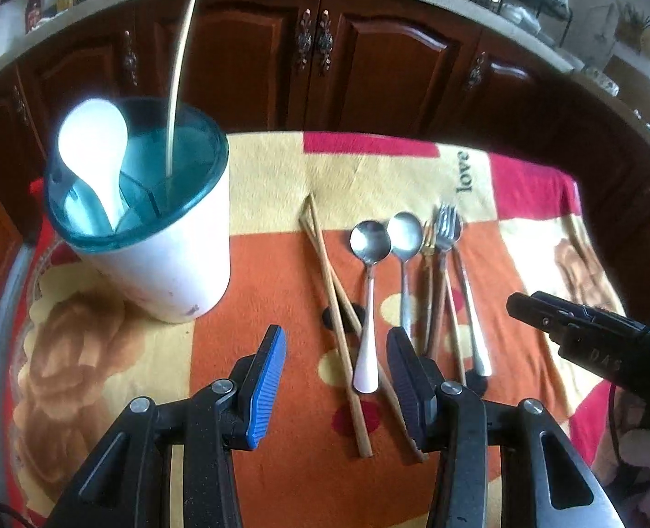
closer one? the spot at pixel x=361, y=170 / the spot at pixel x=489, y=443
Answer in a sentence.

I'd say the spot at pixel x=489, y=443.

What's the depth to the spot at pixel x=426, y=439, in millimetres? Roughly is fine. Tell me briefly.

About 64 mm.

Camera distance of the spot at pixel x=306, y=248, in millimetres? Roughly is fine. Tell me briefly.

Maybe 260 mm.

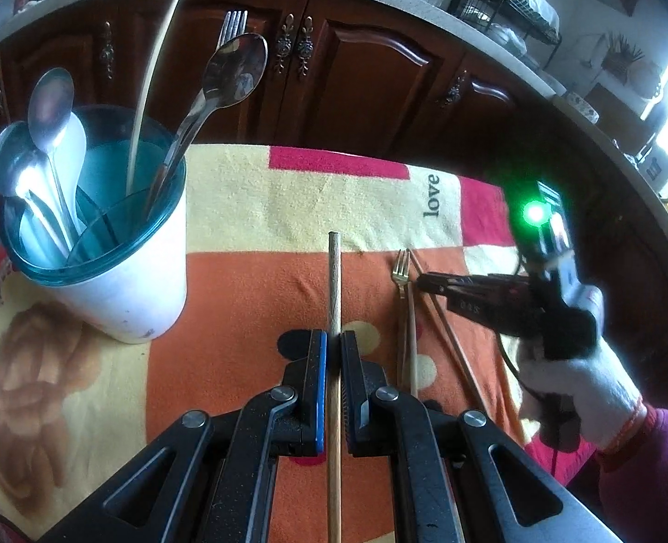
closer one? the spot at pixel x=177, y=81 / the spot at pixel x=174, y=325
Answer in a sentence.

I'd say the spot at pixel x=174, y=325.

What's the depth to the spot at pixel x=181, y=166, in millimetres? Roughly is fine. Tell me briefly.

About 133 mm.

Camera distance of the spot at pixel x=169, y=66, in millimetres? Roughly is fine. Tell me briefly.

Maybe 409 mm.

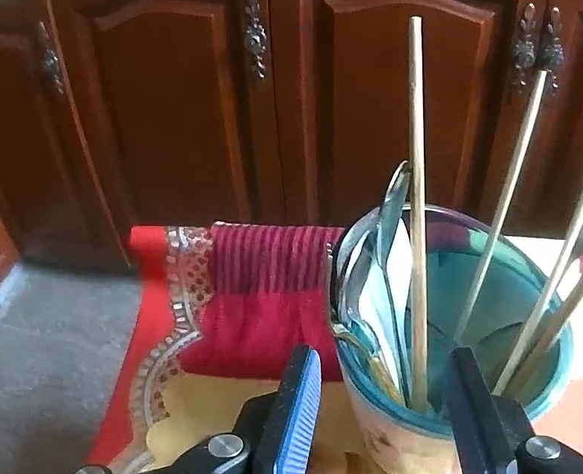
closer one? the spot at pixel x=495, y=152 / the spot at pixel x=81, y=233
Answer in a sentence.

I'd say the spot at pixel x=495, y=152.

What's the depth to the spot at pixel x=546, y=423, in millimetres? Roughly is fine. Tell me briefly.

About 266 mm.

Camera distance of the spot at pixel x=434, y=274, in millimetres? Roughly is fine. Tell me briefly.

Maybe 247 mm.

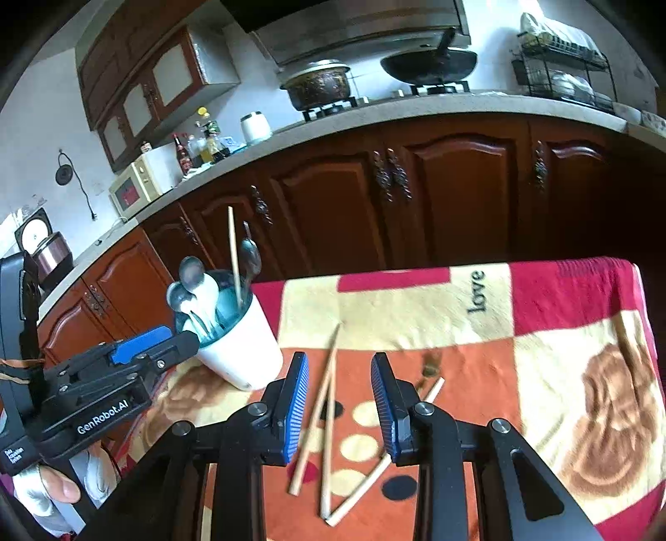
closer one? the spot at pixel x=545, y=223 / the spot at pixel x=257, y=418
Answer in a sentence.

I'd say the spot at pixel x=257, y=418.

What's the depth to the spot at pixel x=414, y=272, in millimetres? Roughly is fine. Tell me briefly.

About 339 mm.

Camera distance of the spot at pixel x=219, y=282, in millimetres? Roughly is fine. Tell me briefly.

Maybe 339 mm.

